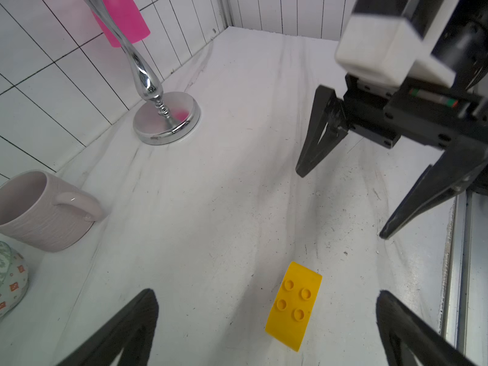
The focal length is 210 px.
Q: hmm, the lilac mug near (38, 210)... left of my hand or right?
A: The answer is left.
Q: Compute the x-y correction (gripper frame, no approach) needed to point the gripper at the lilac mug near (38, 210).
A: Go 0.312 m left and 0.068 m down.
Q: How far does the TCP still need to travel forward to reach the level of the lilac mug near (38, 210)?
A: Still 0.173 m.
